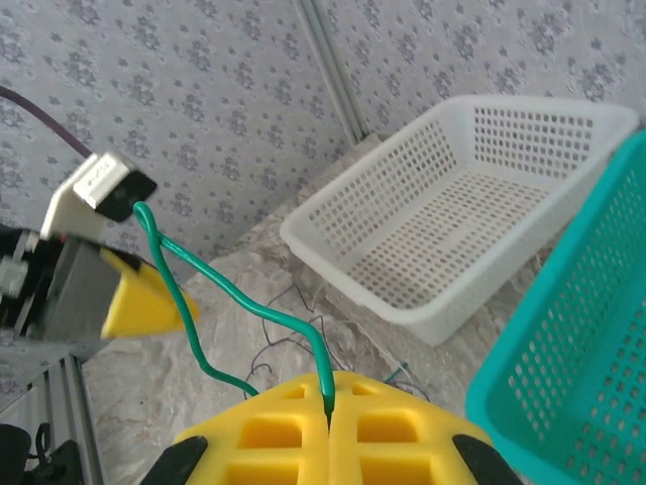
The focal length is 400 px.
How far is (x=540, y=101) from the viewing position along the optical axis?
48.1cm

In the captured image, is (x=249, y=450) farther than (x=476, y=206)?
No

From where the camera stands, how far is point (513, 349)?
26.7 centimetres

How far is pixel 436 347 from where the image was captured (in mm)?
411

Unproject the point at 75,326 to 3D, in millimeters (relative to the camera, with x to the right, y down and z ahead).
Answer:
(-141, 47, 221)

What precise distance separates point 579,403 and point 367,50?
655mm

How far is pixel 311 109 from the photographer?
830 mm

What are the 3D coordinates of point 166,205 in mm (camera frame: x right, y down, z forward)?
(-287, -68, 713)

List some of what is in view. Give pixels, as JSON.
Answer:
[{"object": "green cable", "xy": [153, 240]}]

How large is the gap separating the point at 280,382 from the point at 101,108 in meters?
0.500

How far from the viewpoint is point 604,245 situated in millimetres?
337

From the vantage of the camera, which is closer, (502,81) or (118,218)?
(118,218)

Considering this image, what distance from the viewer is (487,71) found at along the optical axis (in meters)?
0.578

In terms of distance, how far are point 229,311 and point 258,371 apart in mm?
137

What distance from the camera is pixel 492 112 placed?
0.538 m

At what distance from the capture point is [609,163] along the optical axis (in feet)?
1.181

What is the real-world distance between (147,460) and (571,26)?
0.708 meters

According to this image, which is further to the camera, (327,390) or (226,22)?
(226,22)
